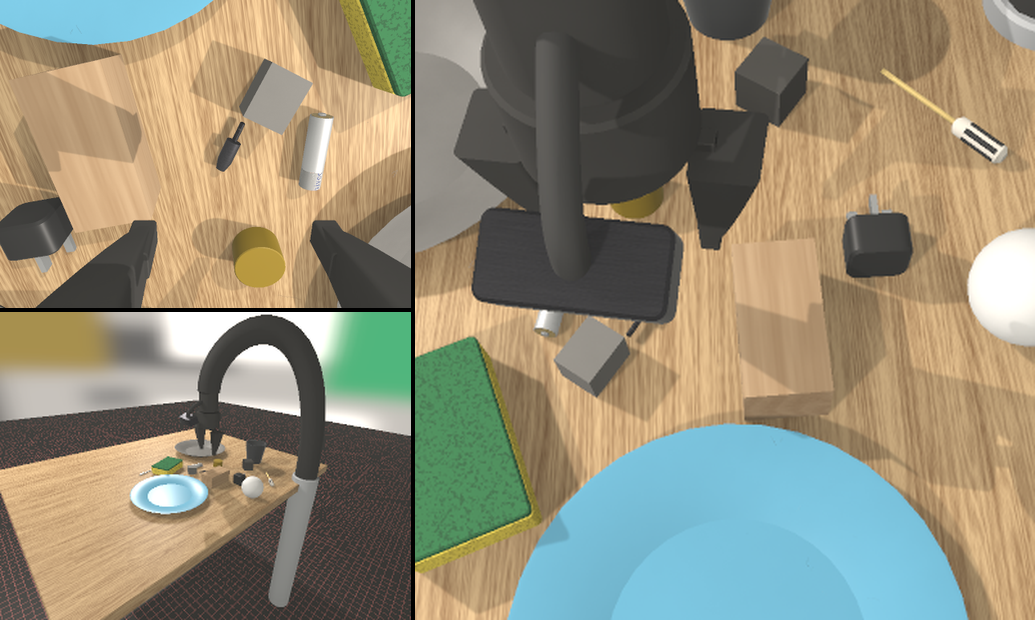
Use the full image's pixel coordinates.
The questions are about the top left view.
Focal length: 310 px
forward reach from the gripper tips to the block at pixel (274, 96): 5.6 centimeters
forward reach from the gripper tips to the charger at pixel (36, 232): 4.9 centimeters
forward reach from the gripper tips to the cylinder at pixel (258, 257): 5.8 centimeters
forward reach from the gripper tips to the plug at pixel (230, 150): 7.2 centimeters
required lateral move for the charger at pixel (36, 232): left
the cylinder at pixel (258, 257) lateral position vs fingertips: 2.4 centimeters right
